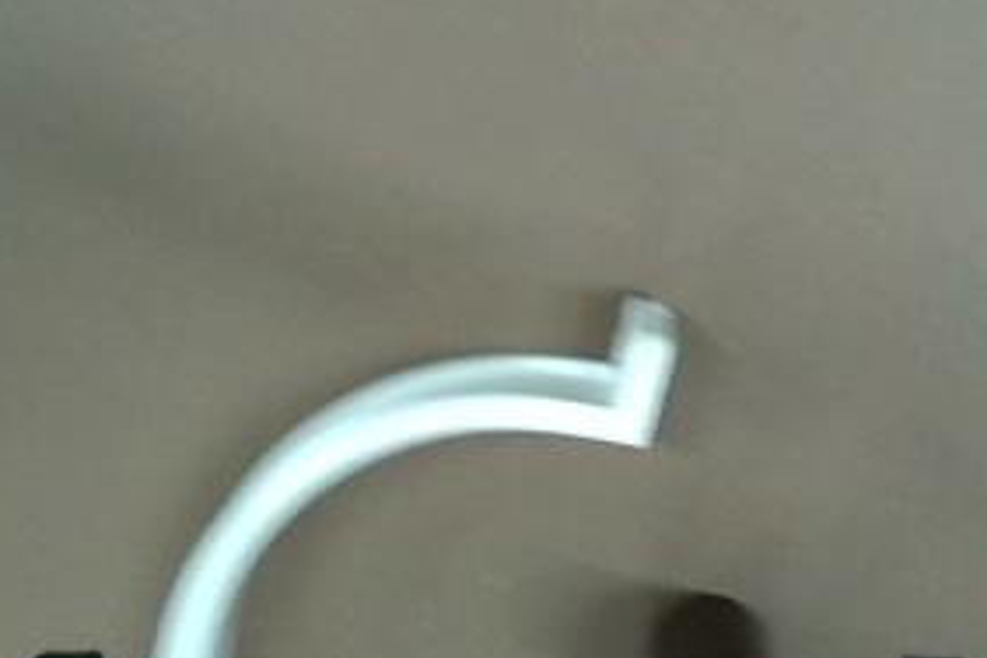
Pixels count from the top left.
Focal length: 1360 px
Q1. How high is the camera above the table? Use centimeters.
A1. The camera is at 29.5 centimeters.

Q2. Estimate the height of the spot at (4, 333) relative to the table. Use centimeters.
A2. Its height is 0.0 centimeters.

